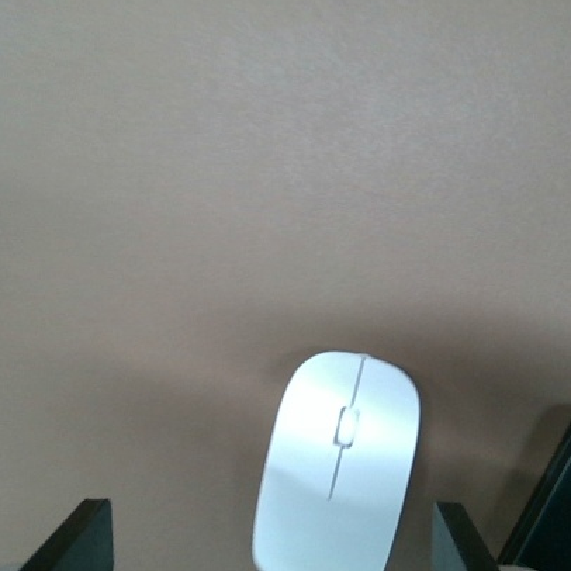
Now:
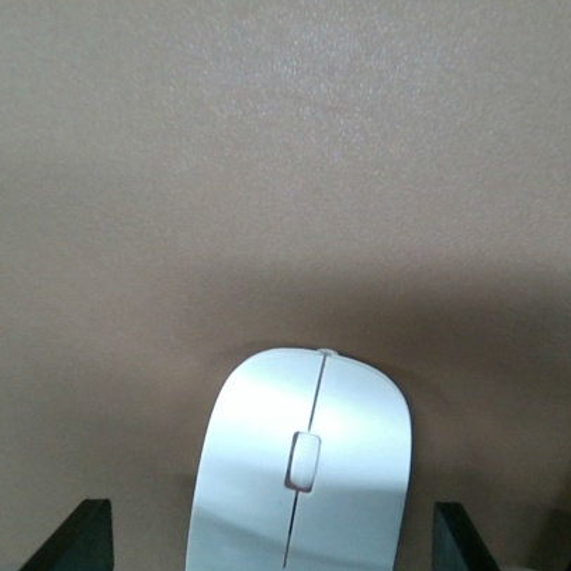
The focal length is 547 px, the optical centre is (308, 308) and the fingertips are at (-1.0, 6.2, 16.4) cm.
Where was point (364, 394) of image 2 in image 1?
[390, 384]
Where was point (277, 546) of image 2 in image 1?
[324, 485]
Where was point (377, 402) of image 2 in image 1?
[398, 390]
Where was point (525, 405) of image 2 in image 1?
[496, 398]
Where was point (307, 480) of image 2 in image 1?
[349, 439]
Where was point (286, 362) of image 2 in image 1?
[337, 360]
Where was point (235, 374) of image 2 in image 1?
[301, 368]
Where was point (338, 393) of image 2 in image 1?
[372, 382]
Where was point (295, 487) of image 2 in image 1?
[340, 444]
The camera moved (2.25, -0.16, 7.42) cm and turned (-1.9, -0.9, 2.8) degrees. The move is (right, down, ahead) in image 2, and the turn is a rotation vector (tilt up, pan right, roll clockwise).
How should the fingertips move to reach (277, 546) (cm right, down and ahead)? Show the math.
In image 1: (324, 485)
Lens distortion: small
Corrected for the turn = (324, 485) rotated by (1.9, 0.9, -2.8) degrees = (341, 464)
Disparity in y = 464 - 546 = -82 px
Pixels from centre = 464 - 308 = 156 px
Depth = (focal length × move down - pixels from centre × move ahead) / disparity = (547 × (-0.16) - 156 × 7.42) / (-82) = (-87.52 - 1157.52) / (-82) = -1245.04 / (-82) = 15.2 cm
Right of the camera = (x - centre x) × depth / focal length = (277 - 308) × 15.2 / 547 = -0.9 cm
Down from the camera = (y - centre y) × depth / focal length = (546 - 308) × 15.2 / 547 = 6.6 cm
From the fingertips = (right, down, depth) - fingertips = (-0.9, 6.6, 15.2) - (-1.0, 6.2, 16.4) = (0.1, 0.4, -1.2) cm
Would the fingertips close on that exact spot? yes
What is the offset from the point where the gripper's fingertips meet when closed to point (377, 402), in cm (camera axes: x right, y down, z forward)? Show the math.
In image 1: (398, 390)
Lens distortion: small
Corrected for the turn = (398, 390) rotated by (1.9, 0.9, -2.8) degrees = (410, 367)
Disparity in y = 367 - 402 = -35 px
Pixels from centre = 367 - 308 = 59 px
Depth = (focal length × move down - pixels from centre × move ahead) / disparity = (547 × (-0.16) - 59 × 7.42) / (-35) = (-87.52 - 437.78) / (-35) = -525.3 / (-35) = 15.0 cm
Right of the camera = (x - centre x) × depth / focal length = (377 - 308) × 15.0 / 547 = 1.9 cm
Down from the camera = (y - centre y) × depth / focal length = (402 - 308) × 15.0 / 547 = 2.6 cm
From the fingertips = (right, down, depth) - fingertips = (1.9, 2.6, 15.0) - (-1.0, 6.2, 16.4) = (2.9, -3.6, -1.4) cm
Would the fingertips close on that exact spot? no
